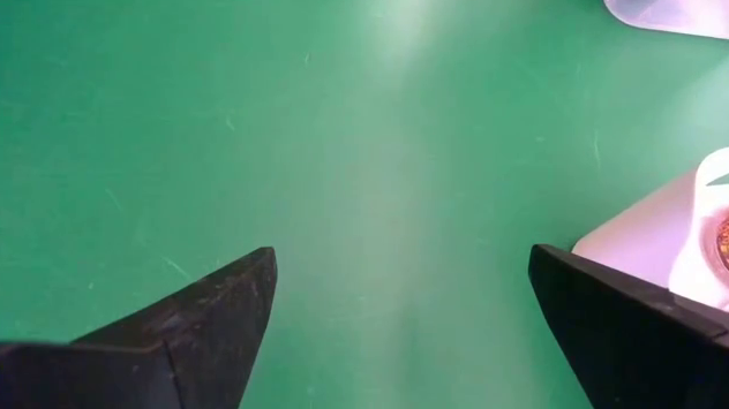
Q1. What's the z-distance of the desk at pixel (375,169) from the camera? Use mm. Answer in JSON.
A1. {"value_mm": 205}

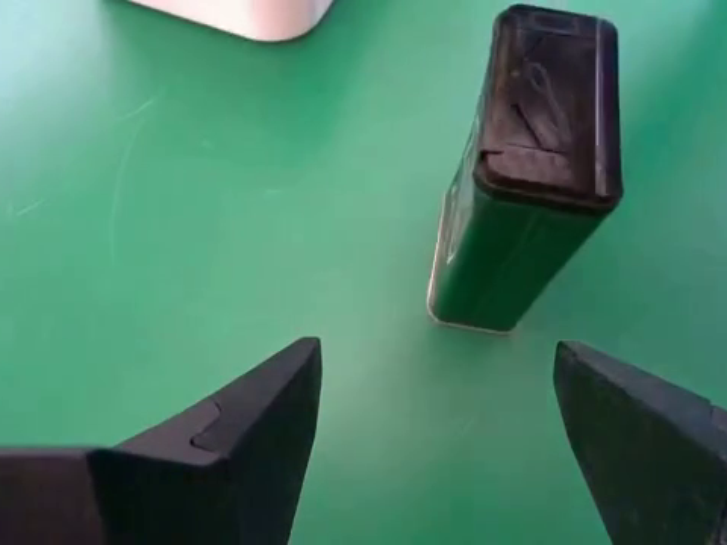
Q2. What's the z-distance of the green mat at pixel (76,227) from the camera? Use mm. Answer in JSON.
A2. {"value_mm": 191}

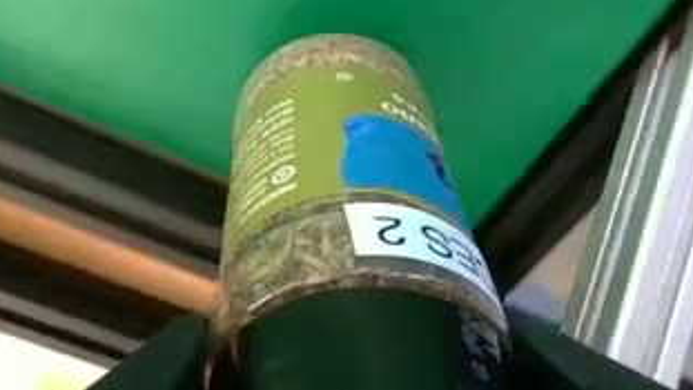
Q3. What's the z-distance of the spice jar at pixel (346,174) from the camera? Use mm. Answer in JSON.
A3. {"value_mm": 110}

